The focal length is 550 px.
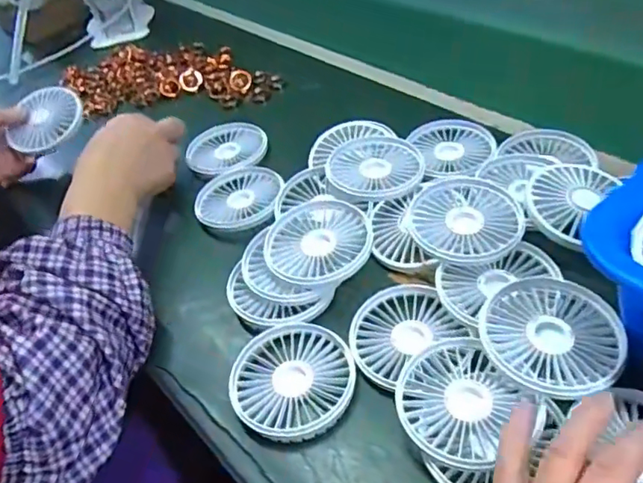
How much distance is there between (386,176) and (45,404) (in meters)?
0.323

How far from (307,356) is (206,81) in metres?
0.453

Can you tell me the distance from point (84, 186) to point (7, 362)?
187mm

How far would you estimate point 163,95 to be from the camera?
0.740 meters

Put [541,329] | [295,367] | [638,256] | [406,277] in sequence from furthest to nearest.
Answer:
1. [406,277]
2. [295,367]
3. [541,329]
4. [638,256]

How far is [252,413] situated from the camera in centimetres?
38.5

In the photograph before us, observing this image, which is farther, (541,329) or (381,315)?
(381,315)

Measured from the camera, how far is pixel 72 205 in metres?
0.468

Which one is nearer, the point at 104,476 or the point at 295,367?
the point at 295,367

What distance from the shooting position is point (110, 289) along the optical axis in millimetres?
403

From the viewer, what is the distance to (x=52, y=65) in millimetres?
853

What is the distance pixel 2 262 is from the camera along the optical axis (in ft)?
1.347

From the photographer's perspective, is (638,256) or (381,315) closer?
(638,256)

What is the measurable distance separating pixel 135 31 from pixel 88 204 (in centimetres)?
55.4

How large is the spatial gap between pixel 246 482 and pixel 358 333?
130 millimetres

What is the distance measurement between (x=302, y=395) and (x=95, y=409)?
144 mm

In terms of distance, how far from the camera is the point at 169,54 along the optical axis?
811mm

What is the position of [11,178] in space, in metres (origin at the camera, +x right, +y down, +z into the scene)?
(-0.365, -0.074, 0.653)

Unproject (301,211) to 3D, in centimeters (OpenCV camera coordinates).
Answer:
(-1.8, -2.6, 48.4)

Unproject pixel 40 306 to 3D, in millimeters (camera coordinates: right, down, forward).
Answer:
(-191, 44, 378)

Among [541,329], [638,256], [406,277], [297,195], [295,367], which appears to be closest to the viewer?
[638,256]

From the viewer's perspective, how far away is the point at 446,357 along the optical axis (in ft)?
1.231

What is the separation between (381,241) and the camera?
468 millimetres
